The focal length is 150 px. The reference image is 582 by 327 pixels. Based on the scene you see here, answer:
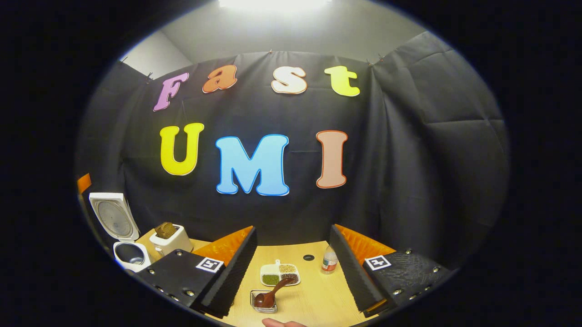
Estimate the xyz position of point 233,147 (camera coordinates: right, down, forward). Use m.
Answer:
(-0.261, -0.094, 0.616)

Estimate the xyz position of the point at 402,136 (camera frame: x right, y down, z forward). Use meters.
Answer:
(0.559, -0.171, 0.570)

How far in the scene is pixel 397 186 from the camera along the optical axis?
0.57 metres

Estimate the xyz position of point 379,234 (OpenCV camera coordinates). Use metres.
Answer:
(0.475, 0.417, 0.605)

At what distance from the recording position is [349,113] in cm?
66.6

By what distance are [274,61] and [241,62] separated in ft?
0.69

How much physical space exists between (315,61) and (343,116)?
0.47m

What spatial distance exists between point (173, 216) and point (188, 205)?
16.2cm

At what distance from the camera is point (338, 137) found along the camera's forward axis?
64.6cm

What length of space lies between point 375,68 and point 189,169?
134.1cm

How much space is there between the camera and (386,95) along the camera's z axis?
0.64m

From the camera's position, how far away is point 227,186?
610 mm

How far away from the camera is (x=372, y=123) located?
0.65m

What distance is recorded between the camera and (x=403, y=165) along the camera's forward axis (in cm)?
55.6

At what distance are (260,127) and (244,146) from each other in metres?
0.12

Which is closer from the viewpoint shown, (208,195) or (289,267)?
(289,267)

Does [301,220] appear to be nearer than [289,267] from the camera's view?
No

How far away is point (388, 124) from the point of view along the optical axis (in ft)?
2.10

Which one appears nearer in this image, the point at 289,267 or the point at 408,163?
the point at 289,267

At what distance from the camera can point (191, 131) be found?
0.60 metres

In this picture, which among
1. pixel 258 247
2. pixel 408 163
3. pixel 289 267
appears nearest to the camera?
pixel 289 267

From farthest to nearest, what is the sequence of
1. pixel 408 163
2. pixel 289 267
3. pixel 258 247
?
pixel 258 247, pixel 408 163, pixel 289 267

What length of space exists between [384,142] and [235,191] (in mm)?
781
